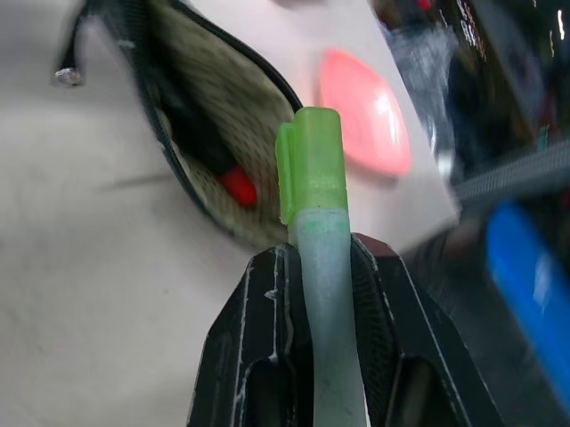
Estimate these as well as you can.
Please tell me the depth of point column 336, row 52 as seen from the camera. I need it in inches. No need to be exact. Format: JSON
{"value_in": 18}
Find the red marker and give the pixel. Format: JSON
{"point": [233, 182]}
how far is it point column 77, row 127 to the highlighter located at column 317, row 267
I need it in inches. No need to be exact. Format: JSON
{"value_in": 8}
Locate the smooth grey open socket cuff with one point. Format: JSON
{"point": null}
